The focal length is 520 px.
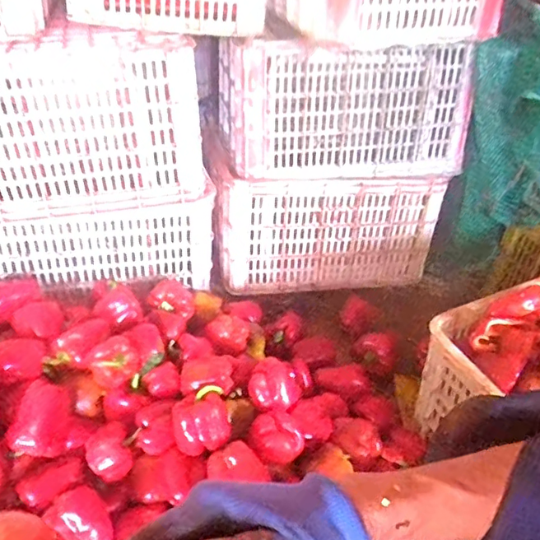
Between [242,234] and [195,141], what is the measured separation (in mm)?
266

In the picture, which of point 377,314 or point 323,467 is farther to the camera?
point 377,314

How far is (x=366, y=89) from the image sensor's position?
108.9 cm

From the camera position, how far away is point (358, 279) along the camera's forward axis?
131.3 centimetres

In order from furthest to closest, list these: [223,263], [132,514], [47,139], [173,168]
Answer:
1. [223,263]
2. [173,168]
3. [47,139]
4. [132,514]

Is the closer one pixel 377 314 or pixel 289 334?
pixel 289 334

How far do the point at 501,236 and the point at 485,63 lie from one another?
1.337ft

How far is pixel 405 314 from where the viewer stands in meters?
1.36

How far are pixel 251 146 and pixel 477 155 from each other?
0.53 m

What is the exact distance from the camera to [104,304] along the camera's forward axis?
991 mm

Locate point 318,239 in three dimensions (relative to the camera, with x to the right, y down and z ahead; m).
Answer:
(0.116, -0.071, 1.239)

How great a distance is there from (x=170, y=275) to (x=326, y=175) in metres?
0.41

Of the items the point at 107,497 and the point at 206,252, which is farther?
the point at 206,252

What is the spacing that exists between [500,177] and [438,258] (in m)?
0.31

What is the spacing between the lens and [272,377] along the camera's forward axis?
910 millimetres

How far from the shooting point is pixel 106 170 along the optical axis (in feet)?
3.16

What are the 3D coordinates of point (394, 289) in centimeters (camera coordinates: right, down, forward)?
(31.6, 4.9, 133.0)

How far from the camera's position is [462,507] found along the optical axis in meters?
0.33

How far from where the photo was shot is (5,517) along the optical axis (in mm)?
270

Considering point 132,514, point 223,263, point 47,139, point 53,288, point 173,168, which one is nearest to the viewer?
point 132,514

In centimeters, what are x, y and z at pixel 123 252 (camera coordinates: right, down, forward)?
(-30.9, -3.7, 110.3)

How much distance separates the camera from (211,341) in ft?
3.42

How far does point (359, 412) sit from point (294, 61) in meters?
0.68
